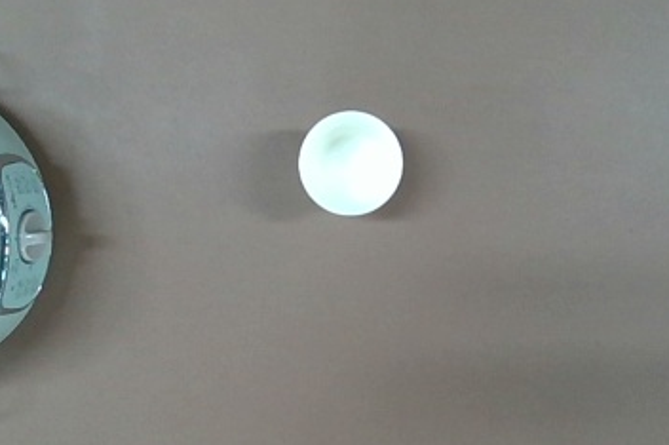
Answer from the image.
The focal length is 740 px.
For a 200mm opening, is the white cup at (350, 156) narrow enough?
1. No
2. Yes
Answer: 2
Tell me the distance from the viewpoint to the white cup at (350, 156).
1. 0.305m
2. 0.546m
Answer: 2
